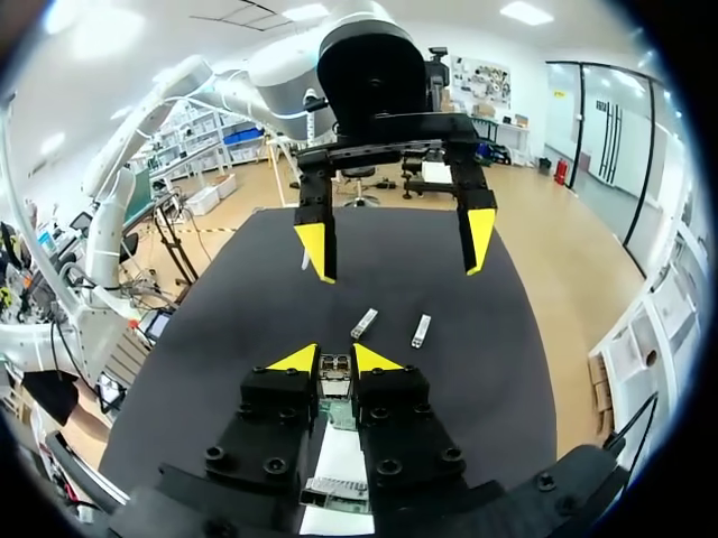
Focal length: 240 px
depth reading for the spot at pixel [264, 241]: 54.9 centimetres
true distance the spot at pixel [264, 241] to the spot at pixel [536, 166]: 486.4 centimetres
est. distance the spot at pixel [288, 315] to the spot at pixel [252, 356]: 9.2 centimetres
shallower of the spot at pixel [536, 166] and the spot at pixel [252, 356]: The spot at pixel [252, 356]
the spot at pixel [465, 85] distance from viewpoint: 268.9 centimetres
